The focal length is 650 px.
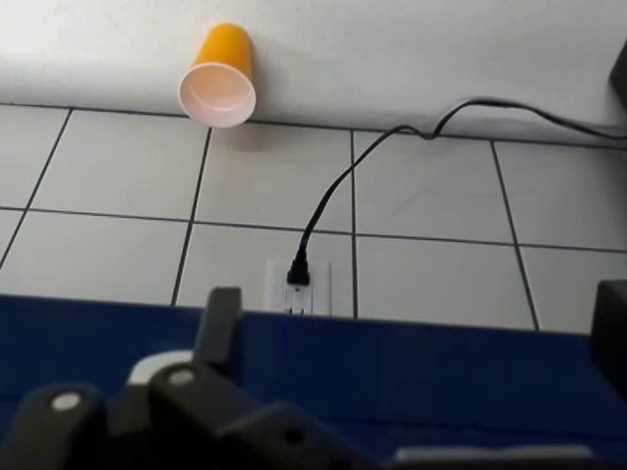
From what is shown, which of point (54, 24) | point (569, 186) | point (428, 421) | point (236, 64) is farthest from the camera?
point (569, 186)

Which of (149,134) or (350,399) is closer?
(350,399)

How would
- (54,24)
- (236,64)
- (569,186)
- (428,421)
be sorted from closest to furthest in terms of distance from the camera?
(428,421), (236,64), (54,24), (569,186)

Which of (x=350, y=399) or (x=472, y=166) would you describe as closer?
(x=350, y=399)

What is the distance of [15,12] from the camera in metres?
0.819

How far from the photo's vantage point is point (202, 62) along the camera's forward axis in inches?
29.85

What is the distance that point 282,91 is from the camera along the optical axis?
0.899m

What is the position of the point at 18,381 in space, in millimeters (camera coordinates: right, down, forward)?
(-122, 60, 265)

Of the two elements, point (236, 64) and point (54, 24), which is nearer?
point (236, 64)

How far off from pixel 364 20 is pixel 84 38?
0.365 m

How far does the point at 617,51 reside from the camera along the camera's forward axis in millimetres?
845

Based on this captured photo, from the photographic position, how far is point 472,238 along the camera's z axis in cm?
82.5

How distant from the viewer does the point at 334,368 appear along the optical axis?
281 mm

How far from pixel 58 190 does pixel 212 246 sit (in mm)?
220

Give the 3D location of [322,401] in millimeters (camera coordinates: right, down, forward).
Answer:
(4, 69, 270)

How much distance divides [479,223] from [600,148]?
26.3cm

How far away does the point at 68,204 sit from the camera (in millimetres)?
805

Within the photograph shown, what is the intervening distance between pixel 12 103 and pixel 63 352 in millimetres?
765

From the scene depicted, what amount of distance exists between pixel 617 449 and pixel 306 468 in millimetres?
226

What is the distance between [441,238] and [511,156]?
0.677ft

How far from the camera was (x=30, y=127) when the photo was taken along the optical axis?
0.897 metres

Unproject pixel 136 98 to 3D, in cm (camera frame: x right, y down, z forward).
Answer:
(-25.0, -19.3, 91.4)

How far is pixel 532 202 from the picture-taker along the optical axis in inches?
34.63
